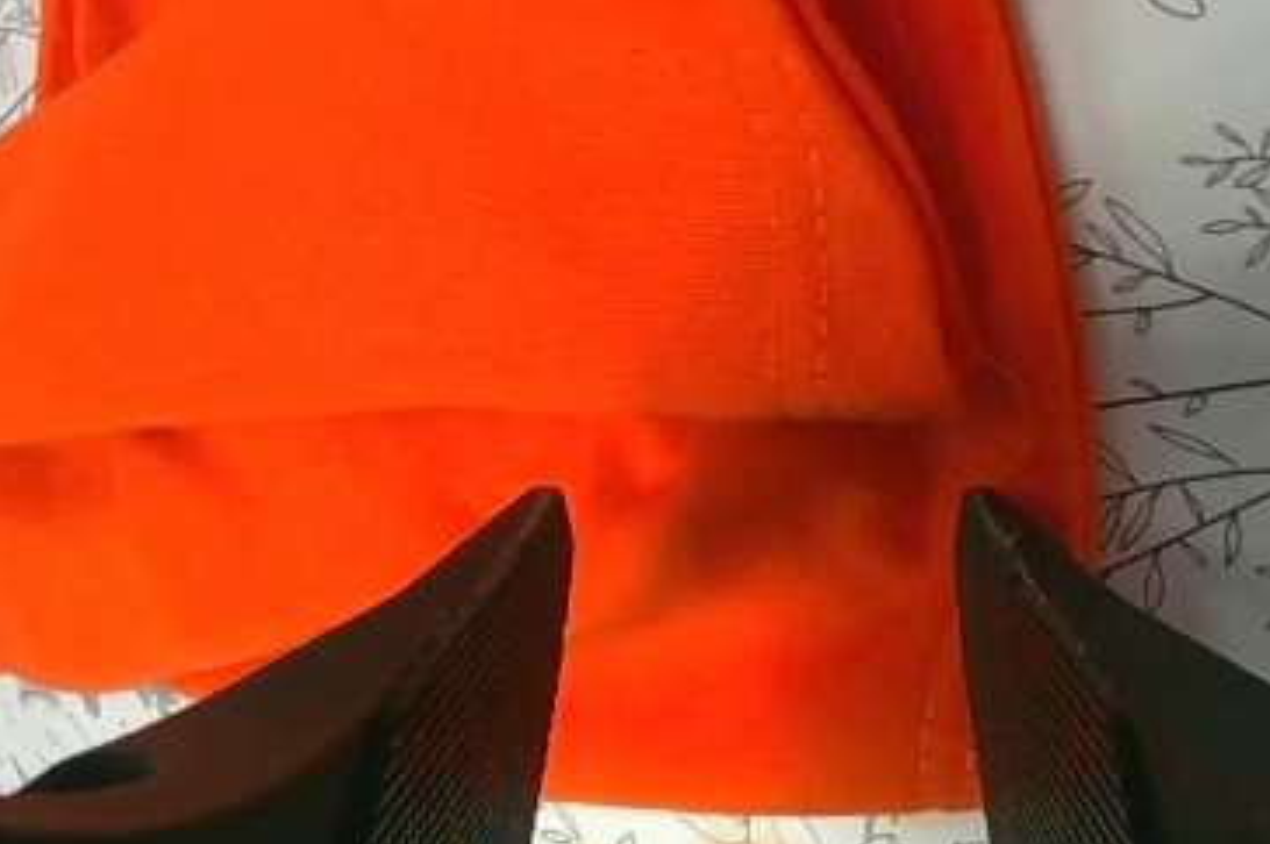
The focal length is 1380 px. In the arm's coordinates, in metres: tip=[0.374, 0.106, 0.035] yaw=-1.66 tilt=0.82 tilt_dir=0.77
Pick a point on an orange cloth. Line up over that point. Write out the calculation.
Orange cloth: at (598, 155)
Spot straight below the gripper: (828, 479)
Error right in the image ≈ -0.028 m
Error up in the image ≈ 0.035 m
Image right, in the arm's axes = (cos(yaw), sin(yaw)) = (cos(-1.66), sin(-1.66)) = (-0.089, -0.996)
Image up, in the arm's axes = (-sin(yaw), cos(yaw)) = (0.996, -0.089)
Move = error right × image right + error up × image up = -0.028 × (-0.089, -0.996) + 0.035 × (0.996, -0.089) = (0.037, 0.025) m
Target = tip + move = (0.374, 0.106) + (0.037, 0.025) = (0.411, 0.131) m
Distance to move = √(0.037² + 0.025²) = 0.045 m
Lined up already (within 0.02 m)? 0.045 ≥ 0.02, so no
